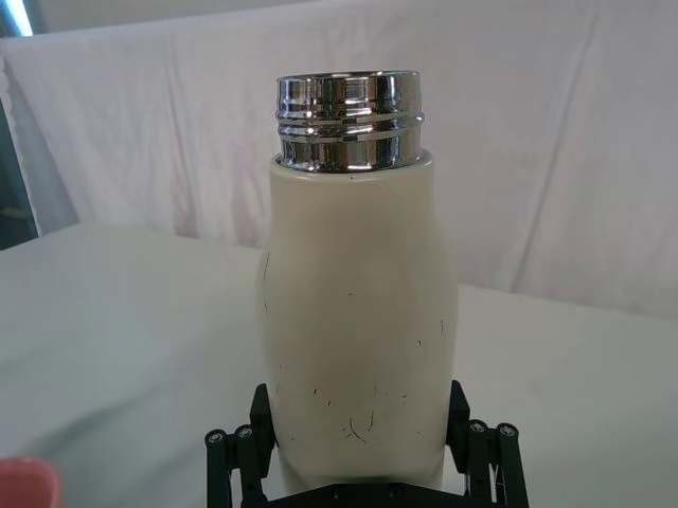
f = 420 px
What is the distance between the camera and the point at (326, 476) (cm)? 14.5 cm.
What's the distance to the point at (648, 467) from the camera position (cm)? 26.3 cm.
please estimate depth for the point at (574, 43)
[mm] 388 mm.
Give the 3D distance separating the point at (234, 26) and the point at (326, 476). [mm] 563 mm.
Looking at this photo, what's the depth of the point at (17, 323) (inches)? 17.8 in.
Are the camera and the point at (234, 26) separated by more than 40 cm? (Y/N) Y.
